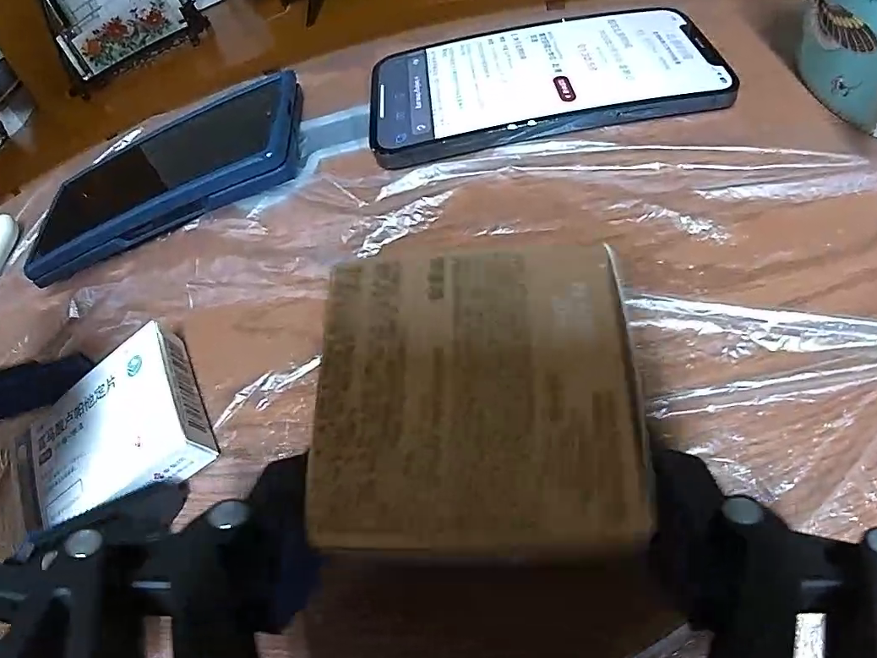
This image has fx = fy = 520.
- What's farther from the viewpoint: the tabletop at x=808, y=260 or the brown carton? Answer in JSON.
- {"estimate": "tabletop"}
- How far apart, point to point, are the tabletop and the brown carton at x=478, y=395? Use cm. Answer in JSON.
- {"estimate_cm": 11.6}
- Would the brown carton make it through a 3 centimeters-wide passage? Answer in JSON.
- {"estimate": false}
